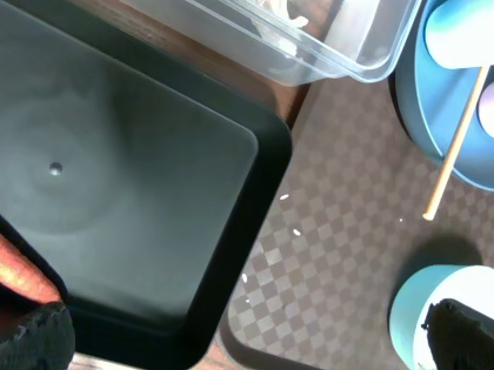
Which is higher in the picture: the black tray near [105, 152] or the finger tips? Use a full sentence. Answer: The black tray near [105, 152] is higher in the picture.
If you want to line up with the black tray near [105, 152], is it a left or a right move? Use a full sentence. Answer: The lateral correction needed for the black tray near [105, 152] is to the left.
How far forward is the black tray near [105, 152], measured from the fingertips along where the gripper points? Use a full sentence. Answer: Along where the gripper points, the separation between its tips and the black tray near [105, 152] is 6.8 in.
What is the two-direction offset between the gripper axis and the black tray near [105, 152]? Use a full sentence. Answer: To center the black tray near [105, 152] on the tool axis, the gripper moves 3.8 in left and 0.8 in down.
